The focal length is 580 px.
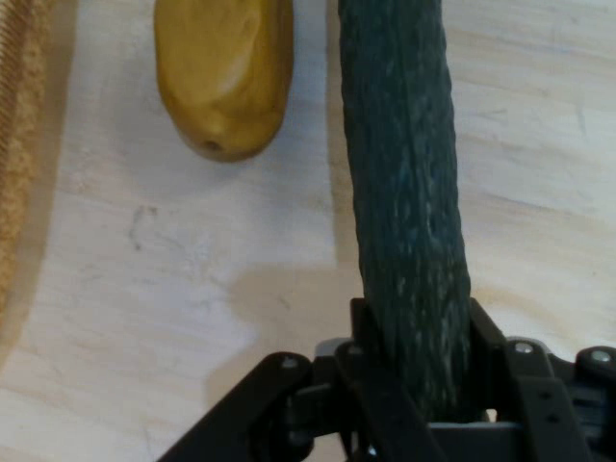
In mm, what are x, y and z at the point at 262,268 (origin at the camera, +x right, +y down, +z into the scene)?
(-22, 18, 275)

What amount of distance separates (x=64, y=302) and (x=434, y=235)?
0.671ft

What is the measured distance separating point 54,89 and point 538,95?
0.778 ft

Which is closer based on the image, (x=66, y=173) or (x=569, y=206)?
(x=569, y=206)

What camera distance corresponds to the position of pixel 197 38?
0.776 feet

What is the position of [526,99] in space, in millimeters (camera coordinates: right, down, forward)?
(100, -60, 270)

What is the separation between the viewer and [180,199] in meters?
0.28

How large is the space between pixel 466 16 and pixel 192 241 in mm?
169

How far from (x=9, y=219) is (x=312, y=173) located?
0.454 feet

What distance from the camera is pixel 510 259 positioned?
0.861 ft

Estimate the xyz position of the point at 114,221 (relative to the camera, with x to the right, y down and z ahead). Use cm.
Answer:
(-9.5, -0.4, 28.7)

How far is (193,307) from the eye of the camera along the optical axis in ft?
0.91

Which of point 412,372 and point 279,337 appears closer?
point 412,372

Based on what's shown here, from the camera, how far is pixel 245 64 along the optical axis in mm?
236

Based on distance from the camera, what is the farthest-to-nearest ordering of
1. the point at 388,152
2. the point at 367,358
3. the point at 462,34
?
1. the point at 462,34
2. the point at 388,152
3. the point at 367,358

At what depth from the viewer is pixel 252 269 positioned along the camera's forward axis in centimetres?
27.5

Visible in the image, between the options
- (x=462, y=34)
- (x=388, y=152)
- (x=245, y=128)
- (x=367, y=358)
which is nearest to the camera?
(x=367, y=358)

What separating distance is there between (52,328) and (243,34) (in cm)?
16.7

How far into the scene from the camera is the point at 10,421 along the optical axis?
28.1 cm

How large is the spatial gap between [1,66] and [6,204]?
0.194 feet

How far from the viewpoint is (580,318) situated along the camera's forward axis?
0.839ft

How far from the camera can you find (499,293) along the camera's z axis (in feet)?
0.86
